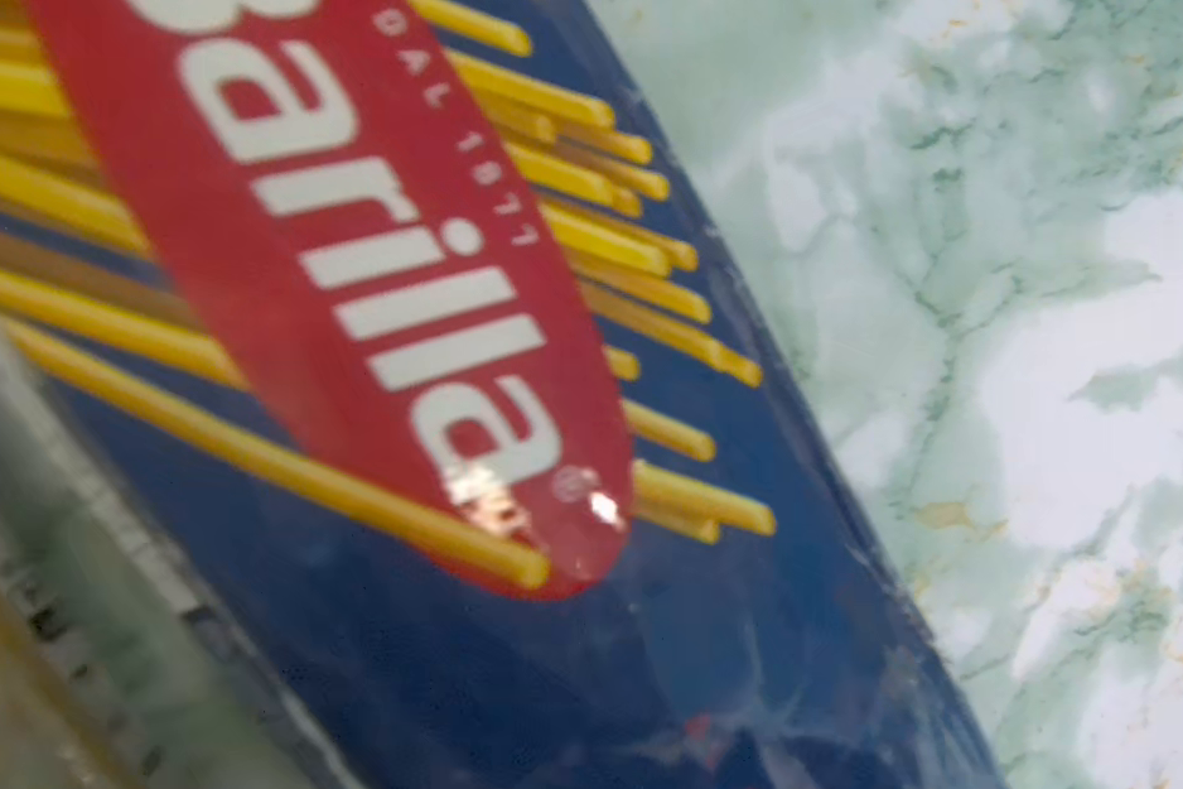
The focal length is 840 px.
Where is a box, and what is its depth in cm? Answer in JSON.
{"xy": [324, 179], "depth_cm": 7.7}
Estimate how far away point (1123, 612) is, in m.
0.17
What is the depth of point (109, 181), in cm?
7.2
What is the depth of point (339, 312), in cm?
7.7
